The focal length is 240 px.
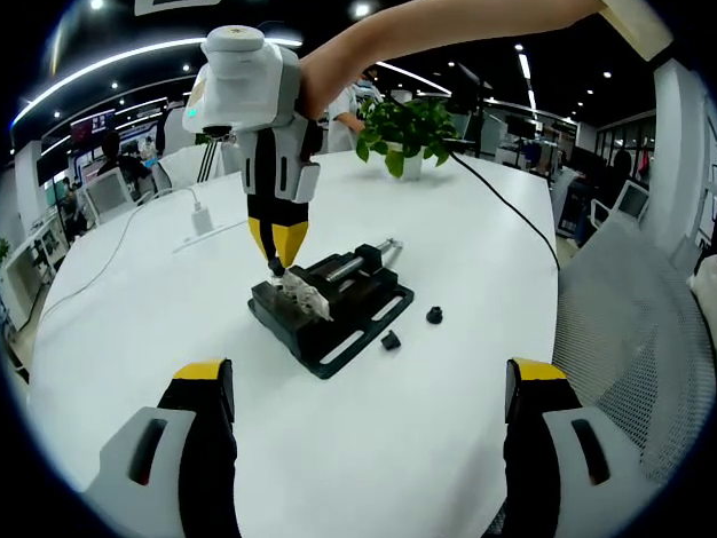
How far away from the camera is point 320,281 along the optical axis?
0.790 ft

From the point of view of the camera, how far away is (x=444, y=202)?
0.61 m

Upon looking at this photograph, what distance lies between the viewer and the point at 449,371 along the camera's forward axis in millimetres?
200

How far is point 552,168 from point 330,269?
18.970 ft

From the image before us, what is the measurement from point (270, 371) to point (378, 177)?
743 millimetres

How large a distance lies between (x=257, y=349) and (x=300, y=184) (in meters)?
0.16

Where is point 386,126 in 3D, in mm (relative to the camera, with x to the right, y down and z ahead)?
(87, -453, 674)

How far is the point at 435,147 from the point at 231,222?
65.1 cm

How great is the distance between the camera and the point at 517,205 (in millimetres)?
635

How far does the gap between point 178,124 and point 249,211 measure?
2.40 metres

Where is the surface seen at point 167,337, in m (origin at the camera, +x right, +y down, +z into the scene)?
(-0.224, 0.082, 0.211)

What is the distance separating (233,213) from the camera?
0.52 meters

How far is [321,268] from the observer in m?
0.29

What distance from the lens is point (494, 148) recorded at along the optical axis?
4391mm

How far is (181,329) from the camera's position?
22.5 centimetres

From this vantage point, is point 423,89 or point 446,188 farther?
point 423,89

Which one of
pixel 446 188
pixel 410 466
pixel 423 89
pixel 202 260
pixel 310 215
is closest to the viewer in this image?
pixel 410 466

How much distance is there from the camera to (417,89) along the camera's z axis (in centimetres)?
468.5

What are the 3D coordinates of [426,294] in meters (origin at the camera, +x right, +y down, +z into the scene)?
(0.084, 0.032, 0.292)

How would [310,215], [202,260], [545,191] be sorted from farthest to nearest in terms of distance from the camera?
[545,191], [310,215], [202,260]

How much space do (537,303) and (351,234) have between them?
1.072 ft

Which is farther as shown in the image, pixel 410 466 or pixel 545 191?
pixel 545 191

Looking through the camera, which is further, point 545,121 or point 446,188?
point 545,121
